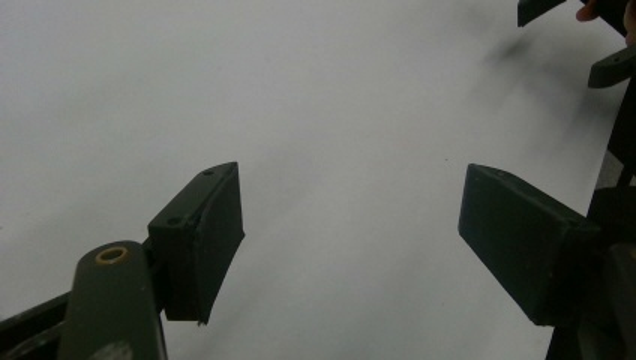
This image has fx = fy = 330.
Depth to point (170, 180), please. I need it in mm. 165
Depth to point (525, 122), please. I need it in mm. 276
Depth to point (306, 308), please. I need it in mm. 161
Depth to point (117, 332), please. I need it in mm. 48
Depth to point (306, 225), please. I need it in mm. 178
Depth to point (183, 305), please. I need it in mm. 72
